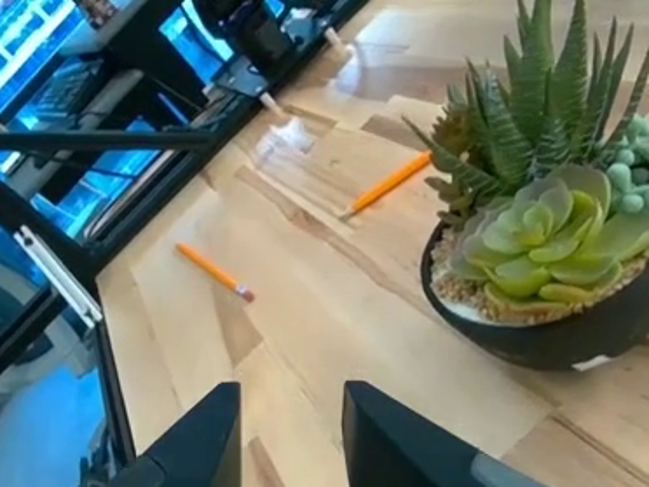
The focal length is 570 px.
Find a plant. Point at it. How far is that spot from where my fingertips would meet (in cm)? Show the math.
Where the fingertips would meet: at (298, 405), depth ≈ 10.9 cm
Plant: at (545, 252), depth ≈ 20.5 cm
Ahead = object depth − fingertip depth = 20.5 − 10.9 = 9.6 cm
Right of the fingertips ≈ 9.9 cm
Down from the fingertips ≈ -3.9 cm
Distance = √(ahead² + right² + down²) = √(9.6² + 9.9² + (-3.9)²) = 14.3 cm
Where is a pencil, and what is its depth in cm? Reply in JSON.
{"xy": [185, 248], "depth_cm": 59.1}
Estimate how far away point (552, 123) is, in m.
0.210
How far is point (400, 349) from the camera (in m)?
0.326
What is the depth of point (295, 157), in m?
0.561
